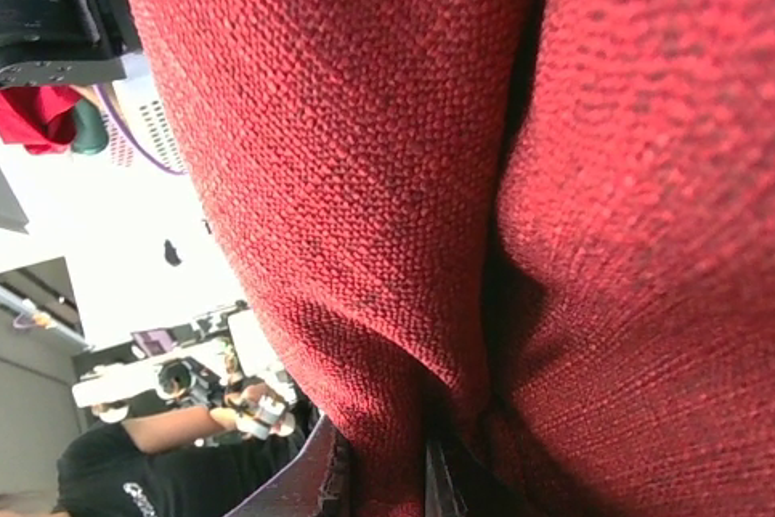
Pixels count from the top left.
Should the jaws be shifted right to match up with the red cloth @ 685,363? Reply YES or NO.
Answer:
YES.
